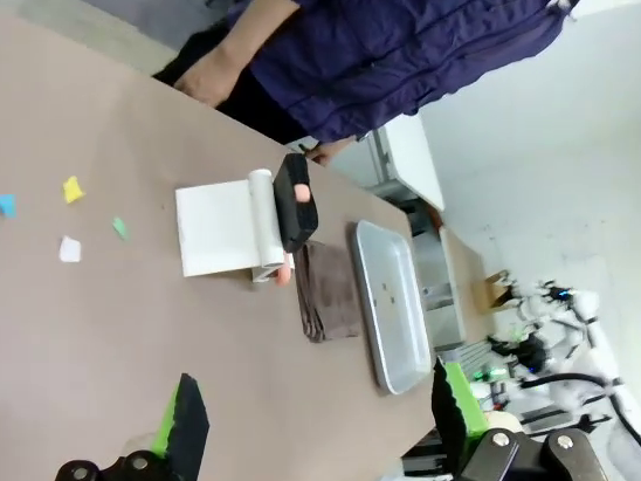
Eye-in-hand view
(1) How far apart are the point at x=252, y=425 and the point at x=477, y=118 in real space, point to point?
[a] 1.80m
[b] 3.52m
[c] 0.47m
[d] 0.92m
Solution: [b]
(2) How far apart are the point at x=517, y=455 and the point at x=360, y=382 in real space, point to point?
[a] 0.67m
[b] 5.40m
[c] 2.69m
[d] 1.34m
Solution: [a]
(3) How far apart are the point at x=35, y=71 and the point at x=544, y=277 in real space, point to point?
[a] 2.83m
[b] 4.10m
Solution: [b]
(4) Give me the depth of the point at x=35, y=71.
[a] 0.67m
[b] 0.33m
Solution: [b]
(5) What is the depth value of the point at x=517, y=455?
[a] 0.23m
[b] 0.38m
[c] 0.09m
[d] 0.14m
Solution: [c]
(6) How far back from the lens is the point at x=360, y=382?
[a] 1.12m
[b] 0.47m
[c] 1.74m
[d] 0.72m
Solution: [d]
